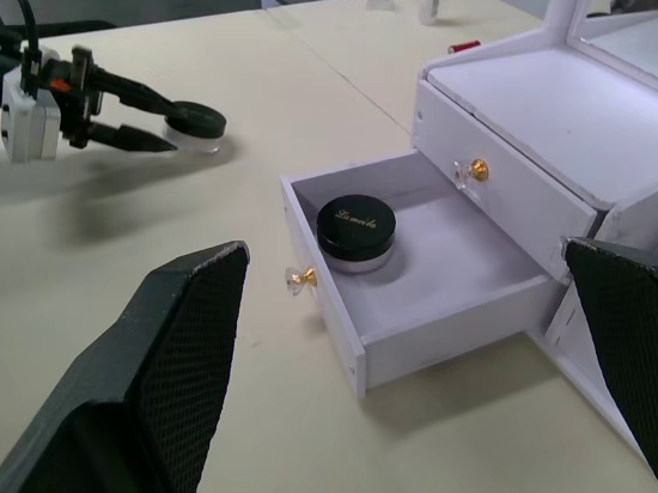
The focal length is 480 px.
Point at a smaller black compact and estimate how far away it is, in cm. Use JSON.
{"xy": [357, 223], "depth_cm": 31.5}
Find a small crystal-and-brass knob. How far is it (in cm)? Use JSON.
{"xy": [298, 279], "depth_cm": 29.0}
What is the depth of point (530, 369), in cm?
29.0
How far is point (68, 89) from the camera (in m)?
0.355
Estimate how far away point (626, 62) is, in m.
0.325
